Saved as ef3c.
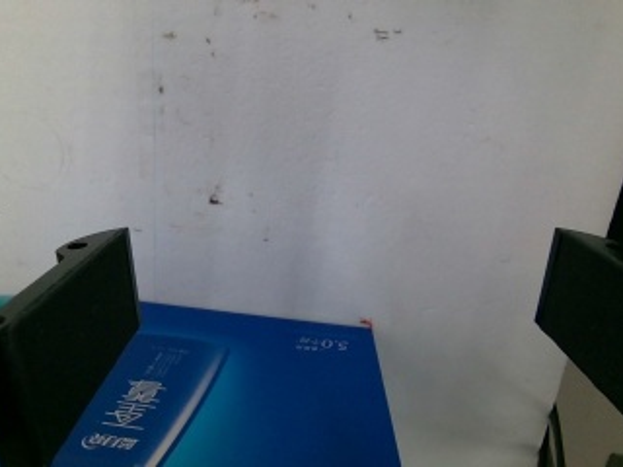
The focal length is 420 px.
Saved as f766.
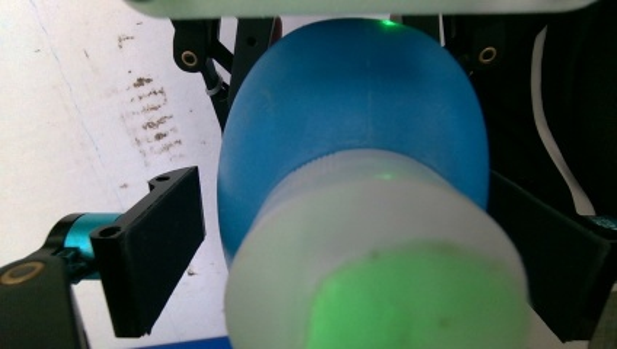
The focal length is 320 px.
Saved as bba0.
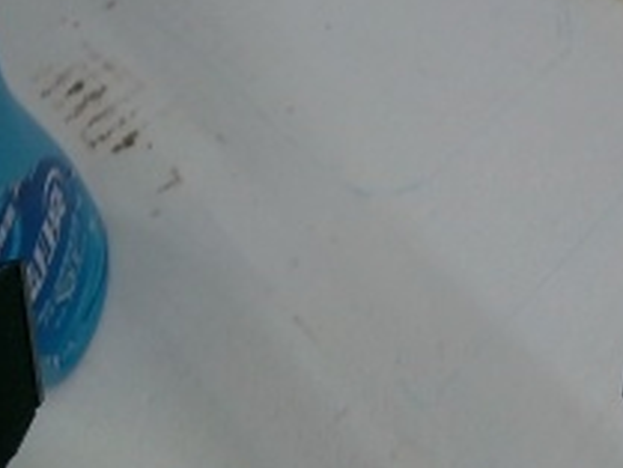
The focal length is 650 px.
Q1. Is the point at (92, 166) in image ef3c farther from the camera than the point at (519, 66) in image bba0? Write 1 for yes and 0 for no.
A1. 0

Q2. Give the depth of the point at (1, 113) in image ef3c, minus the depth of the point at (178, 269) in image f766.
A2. 6.9 inches.

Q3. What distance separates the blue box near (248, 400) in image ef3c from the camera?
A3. About 8.3 inches.

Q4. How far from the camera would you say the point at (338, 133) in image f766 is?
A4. About 2.6 inches.

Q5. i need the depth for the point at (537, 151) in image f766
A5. About 13.8 inches.

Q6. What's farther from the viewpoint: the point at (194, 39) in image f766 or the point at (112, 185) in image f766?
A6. The point at (112, 185) in image f766.

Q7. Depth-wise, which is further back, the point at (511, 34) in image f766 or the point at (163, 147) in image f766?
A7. The point at (511, 34) in image f766.

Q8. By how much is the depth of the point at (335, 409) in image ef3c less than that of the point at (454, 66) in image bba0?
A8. 5.8 inches.

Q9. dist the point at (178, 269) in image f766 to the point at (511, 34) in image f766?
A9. About 14.6 inches.

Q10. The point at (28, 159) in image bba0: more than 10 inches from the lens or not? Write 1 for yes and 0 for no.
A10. 0

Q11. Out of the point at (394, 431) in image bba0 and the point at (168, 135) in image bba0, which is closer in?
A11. The point at (394, 431) in image bba0.

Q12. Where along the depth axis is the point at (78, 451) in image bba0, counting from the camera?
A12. About 10.2 inches.

